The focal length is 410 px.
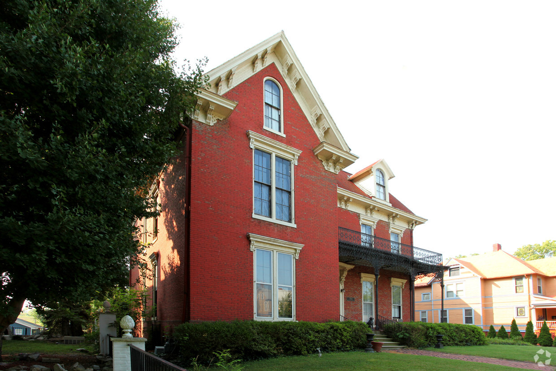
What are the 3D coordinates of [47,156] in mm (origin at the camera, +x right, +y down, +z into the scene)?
(-4627, -577, 8141)

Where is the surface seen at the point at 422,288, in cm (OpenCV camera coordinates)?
(1498, 1064, 4197)

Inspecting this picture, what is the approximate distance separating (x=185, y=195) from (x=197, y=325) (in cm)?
405

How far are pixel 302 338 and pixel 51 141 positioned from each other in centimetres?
963

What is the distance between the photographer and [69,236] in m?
7.87

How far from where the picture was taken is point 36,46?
7953 mm

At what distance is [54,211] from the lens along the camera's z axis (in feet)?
24.8

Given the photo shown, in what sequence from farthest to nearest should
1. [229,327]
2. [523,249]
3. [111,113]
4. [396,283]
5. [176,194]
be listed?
[523,249]
[396,283]
[176,194]
[229,327]
[111,113]

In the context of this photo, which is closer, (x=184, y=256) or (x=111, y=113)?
(x=111, y=113)

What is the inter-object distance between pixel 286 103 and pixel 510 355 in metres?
13.2

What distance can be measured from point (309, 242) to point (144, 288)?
9.18 metres

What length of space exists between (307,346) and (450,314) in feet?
104

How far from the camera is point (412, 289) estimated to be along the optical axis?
2331 cm

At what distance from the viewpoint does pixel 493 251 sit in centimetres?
4244

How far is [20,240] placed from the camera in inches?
295

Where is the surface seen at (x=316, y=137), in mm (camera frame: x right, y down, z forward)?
(1662, -2075, 17359)

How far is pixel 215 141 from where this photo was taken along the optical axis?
13.8 m

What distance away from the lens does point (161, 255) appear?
52.6 feet

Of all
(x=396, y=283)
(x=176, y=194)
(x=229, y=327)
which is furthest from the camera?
(x=396, y=283)

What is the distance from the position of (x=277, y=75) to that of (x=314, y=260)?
298 inches

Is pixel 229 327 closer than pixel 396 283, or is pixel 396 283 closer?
pixel 229 327

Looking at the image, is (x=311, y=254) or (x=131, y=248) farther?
(x=311, y=254)

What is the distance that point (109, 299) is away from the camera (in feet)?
54.0
